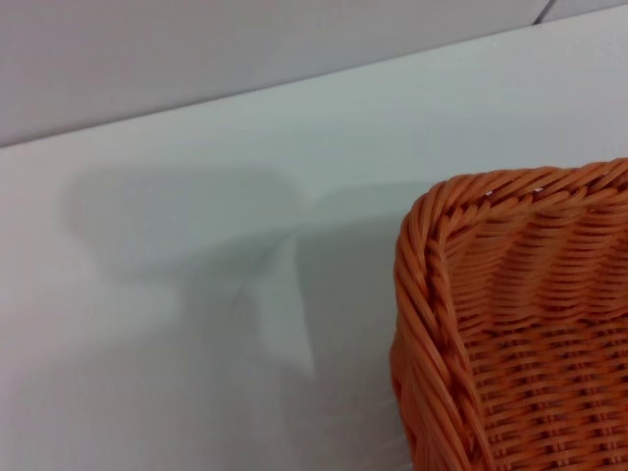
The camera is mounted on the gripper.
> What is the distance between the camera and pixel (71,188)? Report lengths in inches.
Depth: 13.3 in.
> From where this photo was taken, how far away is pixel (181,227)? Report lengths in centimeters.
That's 33.7 cm.
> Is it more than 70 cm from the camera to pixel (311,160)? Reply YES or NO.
NO
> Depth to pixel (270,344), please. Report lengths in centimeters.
It's 32.5 cm away.
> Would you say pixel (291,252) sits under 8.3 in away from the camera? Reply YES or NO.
NO
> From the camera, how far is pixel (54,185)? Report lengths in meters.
It's roughly 0.337 m from the lens.
